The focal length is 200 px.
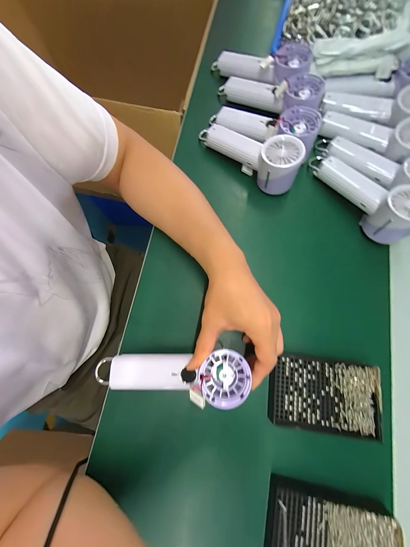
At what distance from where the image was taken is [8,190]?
0.624 ft

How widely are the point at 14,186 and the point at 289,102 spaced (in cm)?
41.6

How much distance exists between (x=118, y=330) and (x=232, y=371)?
298mm

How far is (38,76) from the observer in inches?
7.46

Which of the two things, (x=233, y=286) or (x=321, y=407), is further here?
(x=321, y=407)

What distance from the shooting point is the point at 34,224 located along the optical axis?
21.8 centimetres

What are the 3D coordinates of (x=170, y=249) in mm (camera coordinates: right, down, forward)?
(-58, -41, 332)

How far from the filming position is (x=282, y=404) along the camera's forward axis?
26.3 centimetres

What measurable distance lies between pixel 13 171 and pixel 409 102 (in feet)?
1.847

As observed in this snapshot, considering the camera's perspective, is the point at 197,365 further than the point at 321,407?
No

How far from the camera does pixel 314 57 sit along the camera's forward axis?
1.156 ft

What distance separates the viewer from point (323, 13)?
1.279 feet

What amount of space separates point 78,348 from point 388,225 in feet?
1.698

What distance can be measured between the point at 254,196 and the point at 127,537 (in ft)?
1.483

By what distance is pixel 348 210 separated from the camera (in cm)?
33.4

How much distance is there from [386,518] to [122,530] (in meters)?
0.289

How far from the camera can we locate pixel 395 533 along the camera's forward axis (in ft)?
0.720

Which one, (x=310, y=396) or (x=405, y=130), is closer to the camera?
(x=310, y=396)

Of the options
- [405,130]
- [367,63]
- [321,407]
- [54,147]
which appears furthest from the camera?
[367,63]

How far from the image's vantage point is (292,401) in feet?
0.860

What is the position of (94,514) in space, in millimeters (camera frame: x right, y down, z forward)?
(-112, 244, 198)

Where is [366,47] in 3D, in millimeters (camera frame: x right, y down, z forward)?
(281, -394, 340)

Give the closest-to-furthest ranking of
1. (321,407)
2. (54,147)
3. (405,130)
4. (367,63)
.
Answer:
(54,147), (321,407), (405,130), (367,63)
